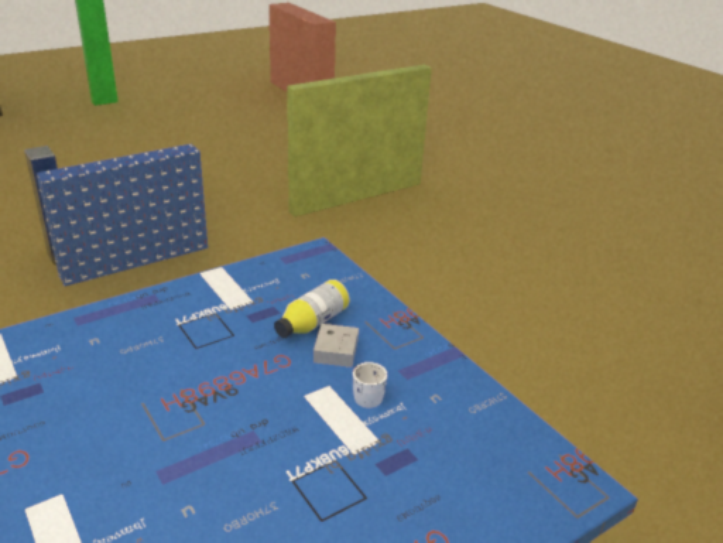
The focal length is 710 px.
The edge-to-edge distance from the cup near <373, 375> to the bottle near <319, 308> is 136 mm.
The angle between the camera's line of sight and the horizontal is 32 deg.
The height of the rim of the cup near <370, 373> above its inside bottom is 41 mm.
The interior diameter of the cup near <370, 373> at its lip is 43 mm.
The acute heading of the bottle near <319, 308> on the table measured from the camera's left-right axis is 50 deg.
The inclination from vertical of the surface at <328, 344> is 88 deg.
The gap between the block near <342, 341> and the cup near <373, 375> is 48 mm.
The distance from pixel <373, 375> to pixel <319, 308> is 159 mm.
